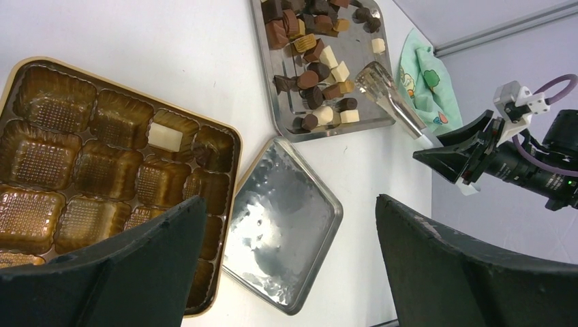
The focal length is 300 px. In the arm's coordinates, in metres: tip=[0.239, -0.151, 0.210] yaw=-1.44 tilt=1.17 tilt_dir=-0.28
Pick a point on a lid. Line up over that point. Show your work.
Lid: pixel (287, 209)
Where the gripper would land: (158, 202)
Offset right in the image: about 0.176 m
Offset up in the image: about -0.010 m
Image right, in the arm's axes = (cos(yaw), sin(yaw)) = (cos(-1.44), sin(-1.44)) = (0.130, -0.991)
Image up, in the arm's axes = (-sin(yaw), cos(yaw)) = (0.991, 0.130)
Move = offset right * image right + offset up * image up = 0.176 * (0.130, -0.991) + (-0.010) * (0.991, 0.130) = (0.013, -0.176) m
Goal = tip + move = (0.239, -0.151) + (0.013, -0.176) = (0.252, -0.327) m
Distance to move = sqrt(0.013^2 + (-0.176)^2) = 0.176 m
Lined up already (within 0.02 m)? 0.176 >= 0.02, so no
